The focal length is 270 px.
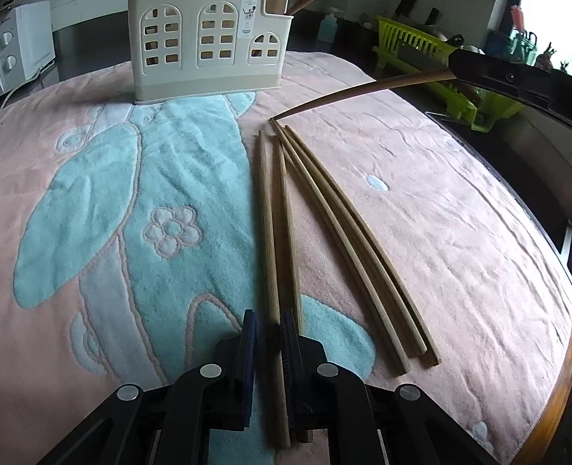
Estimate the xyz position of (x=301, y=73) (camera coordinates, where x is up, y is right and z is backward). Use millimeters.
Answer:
(272, 30, -403)

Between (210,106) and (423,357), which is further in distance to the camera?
(210,106)

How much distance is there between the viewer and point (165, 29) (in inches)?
8.03

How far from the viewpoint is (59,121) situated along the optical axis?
222 millimetres

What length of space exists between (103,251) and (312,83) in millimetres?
369

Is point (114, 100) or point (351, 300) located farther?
point (114, 100)

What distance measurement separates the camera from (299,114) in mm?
284

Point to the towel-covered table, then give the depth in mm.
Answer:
(461, 239), 208 mm

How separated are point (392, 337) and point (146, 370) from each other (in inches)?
5.17

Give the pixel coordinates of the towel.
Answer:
(46, 338)

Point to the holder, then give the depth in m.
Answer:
(210, 38), 0.234 m

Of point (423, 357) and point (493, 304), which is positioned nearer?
point (423, 357)

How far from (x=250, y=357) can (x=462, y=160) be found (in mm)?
389

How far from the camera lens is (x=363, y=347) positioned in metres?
0.133

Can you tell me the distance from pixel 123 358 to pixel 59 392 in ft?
0.144

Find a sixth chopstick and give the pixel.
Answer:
(361, 87)

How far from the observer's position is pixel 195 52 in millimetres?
241

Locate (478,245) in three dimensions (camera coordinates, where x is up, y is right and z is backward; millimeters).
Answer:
(-9, 185, -209)

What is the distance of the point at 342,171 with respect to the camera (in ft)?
0.747

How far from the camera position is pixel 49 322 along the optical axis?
0.099m

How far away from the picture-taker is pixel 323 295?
0.149 meters
